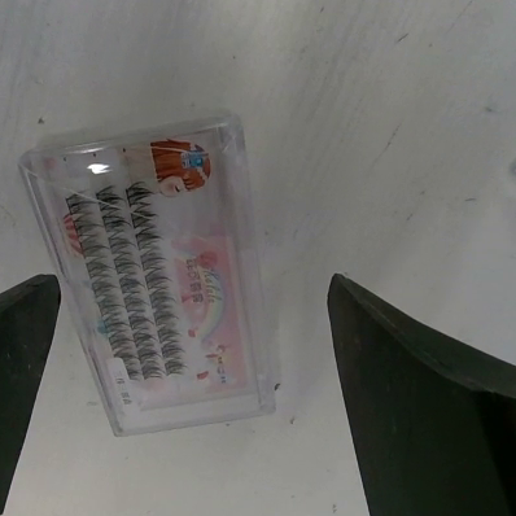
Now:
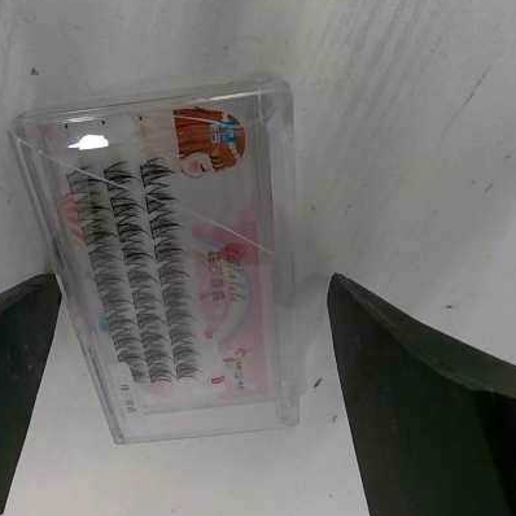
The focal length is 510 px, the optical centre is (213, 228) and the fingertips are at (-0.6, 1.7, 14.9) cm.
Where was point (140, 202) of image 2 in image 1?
[127, 219]
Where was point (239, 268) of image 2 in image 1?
[213, 272]
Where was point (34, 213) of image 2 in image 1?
[40, 230]
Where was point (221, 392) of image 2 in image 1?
[206, 386]
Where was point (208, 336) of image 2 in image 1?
[191, 334]
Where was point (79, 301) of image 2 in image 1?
[79, 306]
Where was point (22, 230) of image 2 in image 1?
[26, 247]
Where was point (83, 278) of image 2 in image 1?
[82, 286]
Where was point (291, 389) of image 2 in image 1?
[266, 382]
